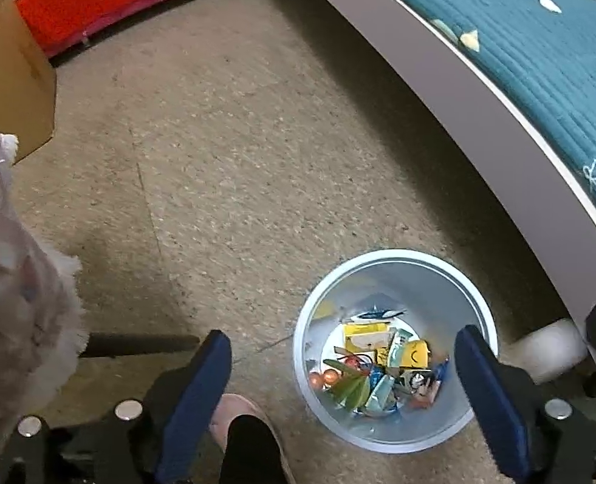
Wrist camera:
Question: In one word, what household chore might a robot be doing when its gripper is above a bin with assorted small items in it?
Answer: Cleaning

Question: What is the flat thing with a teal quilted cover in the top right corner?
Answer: A bed

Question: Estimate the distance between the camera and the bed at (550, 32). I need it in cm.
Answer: 37.7

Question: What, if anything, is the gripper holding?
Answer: The gripper isn't holding anything.

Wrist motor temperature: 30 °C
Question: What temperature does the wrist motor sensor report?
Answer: The wrist motor sensor reports 30 °C.

